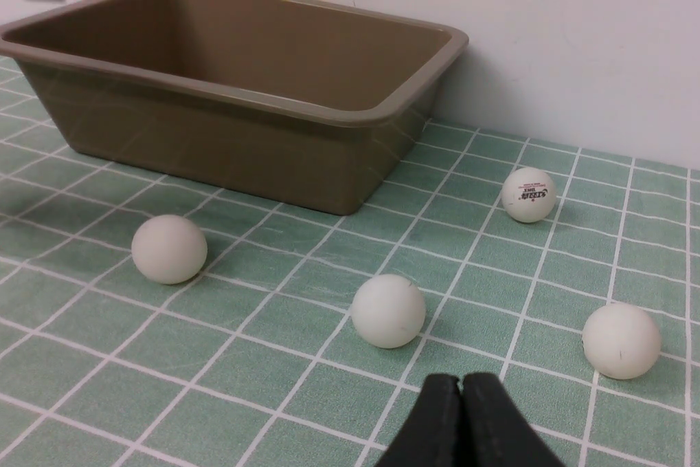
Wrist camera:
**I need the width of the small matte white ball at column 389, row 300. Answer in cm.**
3.9 cm

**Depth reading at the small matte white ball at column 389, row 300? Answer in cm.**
32.6 cm

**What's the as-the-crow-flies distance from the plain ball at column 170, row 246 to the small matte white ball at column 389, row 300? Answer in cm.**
13.3 cm

